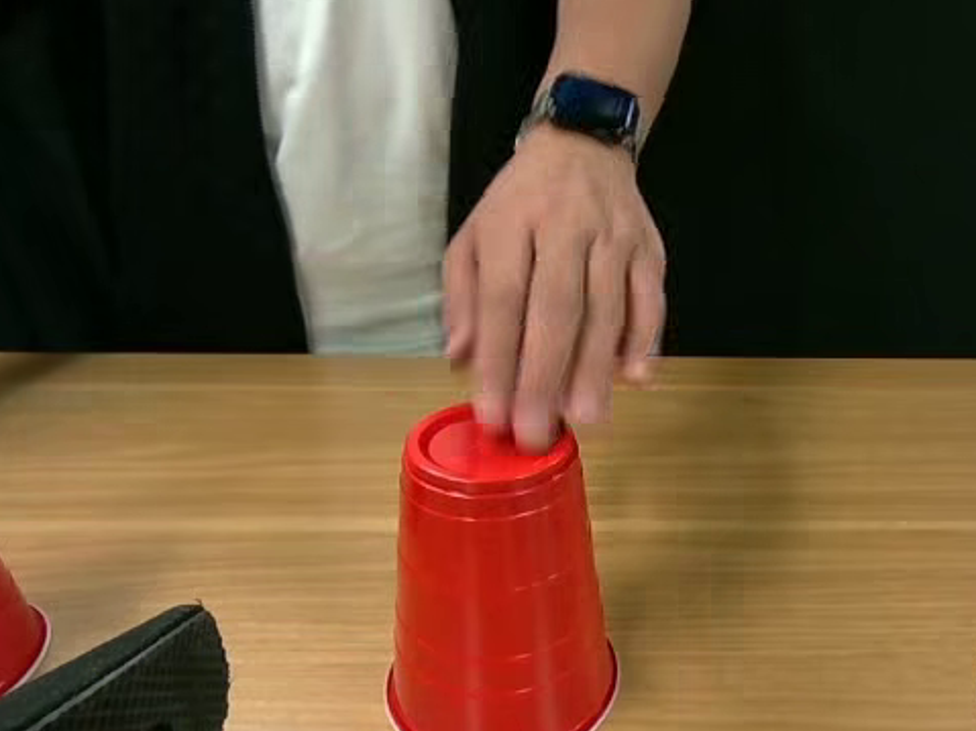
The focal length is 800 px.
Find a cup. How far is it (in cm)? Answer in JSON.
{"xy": [498, 591], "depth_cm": 27.0}
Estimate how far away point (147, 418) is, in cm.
54.7
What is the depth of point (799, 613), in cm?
36.8
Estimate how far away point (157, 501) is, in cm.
45.2
